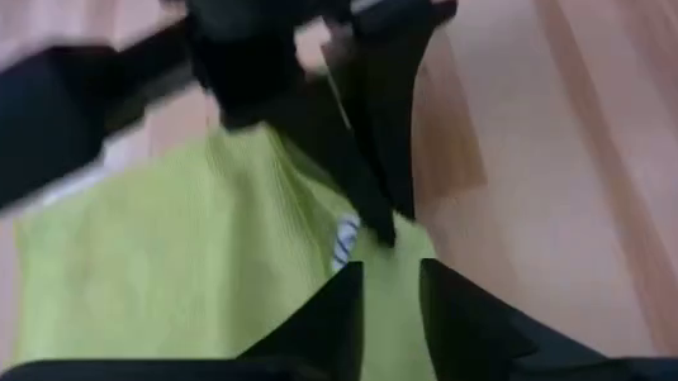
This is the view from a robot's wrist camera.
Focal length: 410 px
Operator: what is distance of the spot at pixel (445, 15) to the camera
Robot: ~110 millimeters
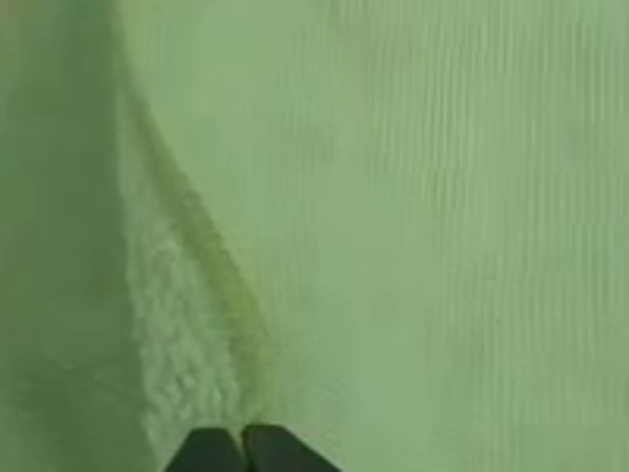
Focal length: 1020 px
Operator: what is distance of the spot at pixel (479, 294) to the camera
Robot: ~203 millimeters
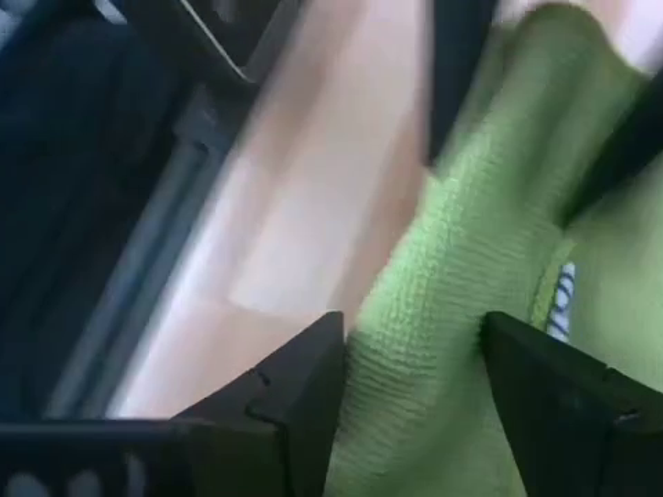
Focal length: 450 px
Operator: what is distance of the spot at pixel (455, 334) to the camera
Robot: ~95 millimeters
